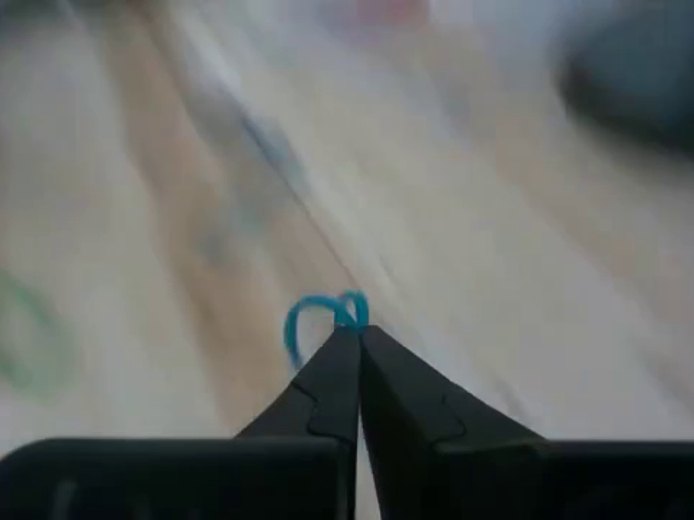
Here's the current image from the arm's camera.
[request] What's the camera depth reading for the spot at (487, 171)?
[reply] 10.2 inches
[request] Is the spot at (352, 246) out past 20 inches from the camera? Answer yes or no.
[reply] no
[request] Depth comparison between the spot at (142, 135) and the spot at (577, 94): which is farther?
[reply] the spot at (142, 135)
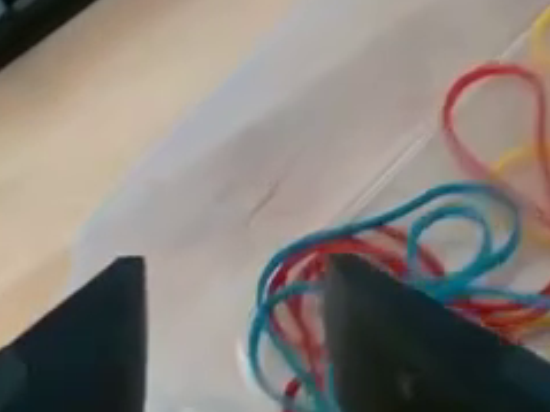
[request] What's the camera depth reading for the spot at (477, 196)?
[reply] 8.7 inches
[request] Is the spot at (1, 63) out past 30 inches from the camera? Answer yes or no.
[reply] no
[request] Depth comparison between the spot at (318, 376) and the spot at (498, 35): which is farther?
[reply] the spot at (498, 35)
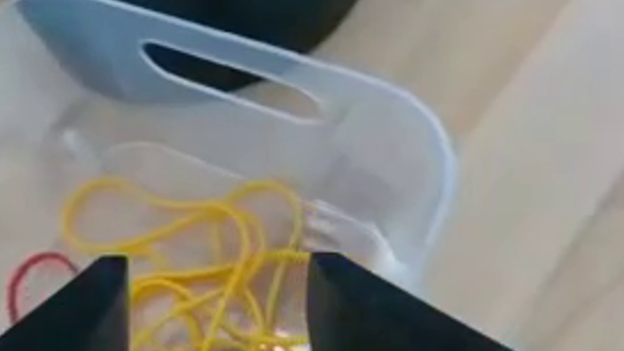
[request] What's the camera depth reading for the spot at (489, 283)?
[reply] 9.6 inches
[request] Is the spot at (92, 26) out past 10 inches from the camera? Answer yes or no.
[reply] no
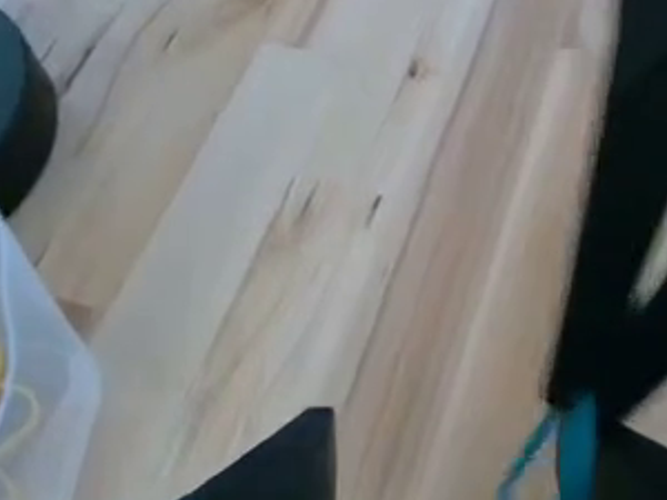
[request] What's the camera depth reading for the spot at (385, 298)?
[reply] 10.3 inches
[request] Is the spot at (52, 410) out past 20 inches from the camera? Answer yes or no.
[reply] no
